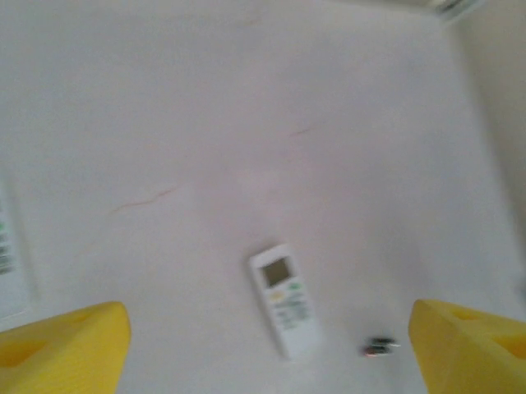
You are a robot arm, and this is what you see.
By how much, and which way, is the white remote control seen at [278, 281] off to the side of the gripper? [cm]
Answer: 1.4cm to the right
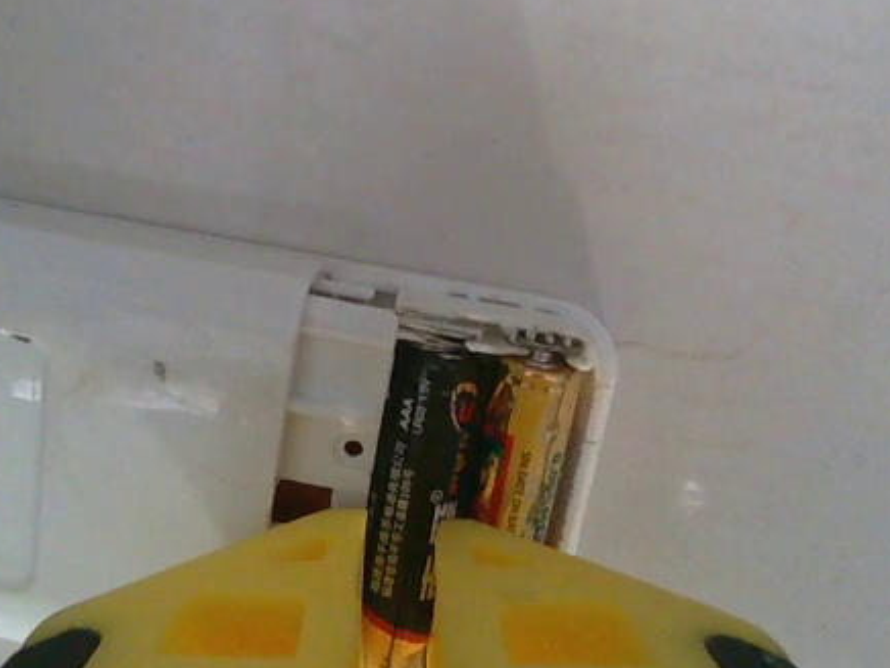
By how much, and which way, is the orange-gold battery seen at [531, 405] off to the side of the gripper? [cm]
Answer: 1.4cm to the right
